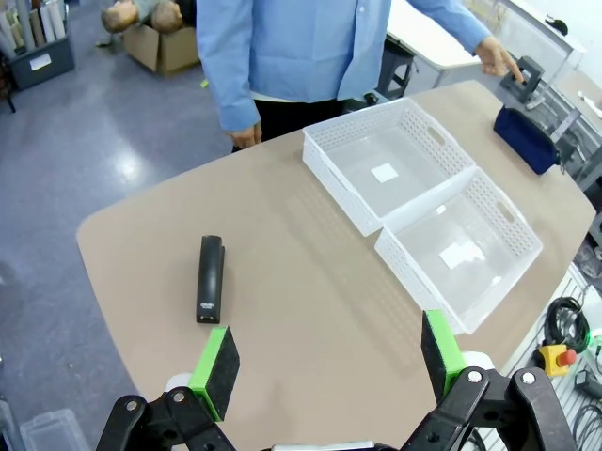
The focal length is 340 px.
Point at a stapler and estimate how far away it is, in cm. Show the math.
Position in the image: (210, 279)
Edges: (207, 323), (213, 235)
Size in the image = sqrt((213 - 207)^2 + (323 - 235)^2) = 88 px
Real size ≈ 12.1 cm
Depth = focal length * real size / size in the image = 340 * 12.1 / 88 = 46.8 cm
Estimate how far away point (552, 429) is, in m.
0.062
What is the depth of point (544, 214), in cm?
70.5
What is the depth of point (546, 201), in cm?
73.2
